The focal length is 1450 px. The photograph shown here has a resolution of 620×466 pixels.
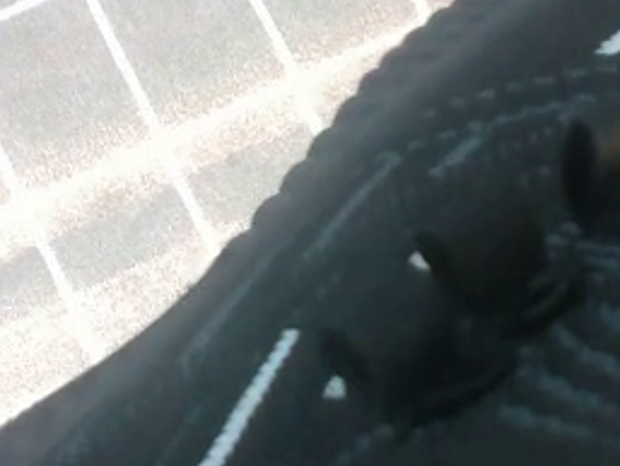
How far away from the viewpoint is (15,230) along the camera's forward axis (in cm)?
37.5

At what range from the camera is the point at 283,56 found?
0.391 metres

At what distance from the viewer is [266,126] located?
0.388 metres

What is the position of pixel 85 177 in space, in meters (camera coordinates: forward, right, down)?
(0.380, -0.059, -0.014)

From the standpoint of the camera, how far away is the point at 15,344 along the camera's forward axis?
1.216 ft

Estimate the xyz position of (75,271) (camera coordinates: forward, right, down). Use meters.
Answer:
(0.376, -0.061, 0.010)

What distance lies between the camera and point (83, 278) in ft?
1.232

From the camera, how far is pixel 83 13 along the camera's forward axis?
387 mm

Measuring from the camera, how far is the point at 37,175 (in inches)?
14.90

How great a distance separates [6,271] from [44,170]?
0.028 meters

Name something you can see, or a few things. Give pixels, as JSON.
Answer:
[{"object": "shoe", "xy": [568, 365]}]

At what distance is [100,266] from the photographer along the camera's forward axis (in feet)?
1.235
